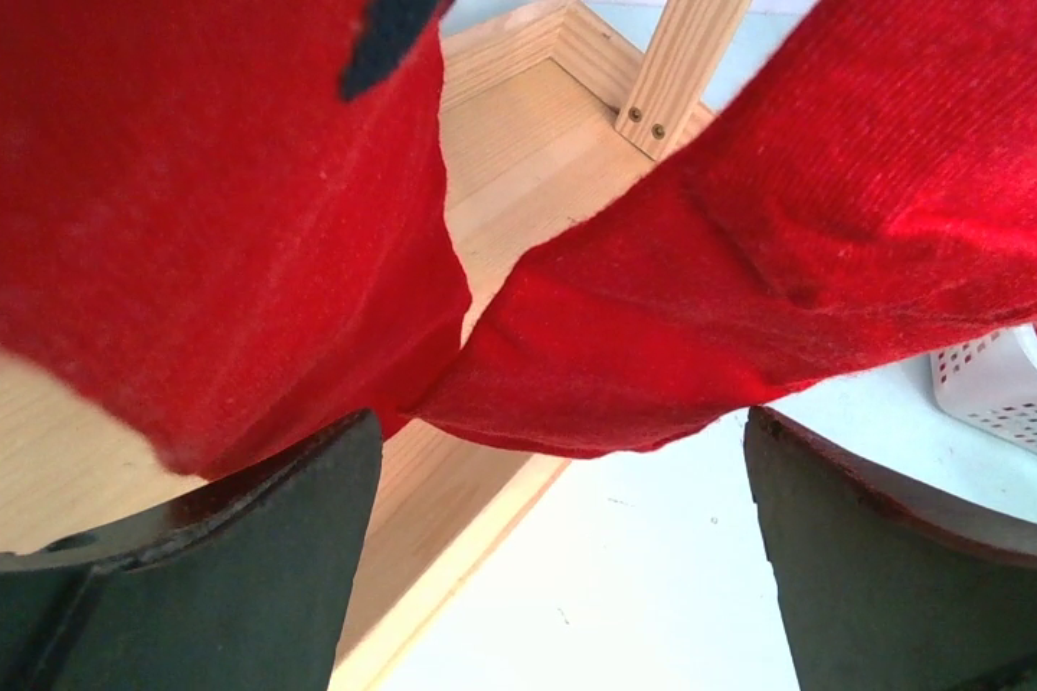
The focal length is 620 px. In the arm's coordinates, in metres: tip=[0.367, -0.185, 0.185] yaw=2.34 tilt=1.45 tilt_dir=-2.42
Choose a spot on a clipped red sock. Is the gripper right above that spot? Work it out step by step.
Clipped red sock: pixel (847, 233)
Spot straight below the gripper: (562, 421)
Error right in the image ≈ -0.002 m
Error up in the image ≈ -0.023 m (measured in the arm's xy plane; from this camera angle, the point appears above the landing spot)
Image right, in the arm's axes = (cos(yaw), sin(yaw)) = (cos(2.34), sin(2.34)) = (-0.696, 0.718)
Image up, in the arm's axes = (-sin(yaw), cos(yaw)) = (-0.718, -0.696)
Move = error right × image right + error up × image up = -0.002 × (-0.696, 0.718) + (-0.023) × (-0.718, -0.696) = (0.018, 0.015) m
Goal = tip + move = (0.367, -0.185) + (0.018, 0.015) = (0.385, -0.170) m
Length of the move = √(0.018² + 0.015²) = 0.023 m
Lined up (within 0.02 m)? 0.023 ≥ 0.02, so no
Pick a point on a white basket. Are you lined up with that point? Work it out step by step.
White basket: pixel (1004, 389)
Spot straight below the gripper: (562, 421)
Error right in the image ≈ 0.342 m
Error up in the image ≈ 0.123 m
Image right, in the arm's axes = (cos(yaw), sin(yaw)) = (cos(2.34), sin(2.34)) = (-0.696, 0.718)
Image up, in the arm's axes = (-sin(yaw), cos(yaw)) = (-0.718, -0.696)
Move = error right × image right + error up × image up = 0.342 × (-0.696, 0.718) + 0.123 × (-0.718, -0.696) = (-0.326, 0.160) m
Goal = tip + move = (0.367, -0.185) + (-0.326, 0.160) = (0.041, -0.025) m
Length of the move = √((-0.326)² + 0.160²) = 0.363 m
Lined up (within 0.02 m)? 0.363 ≥ 0.02, so no
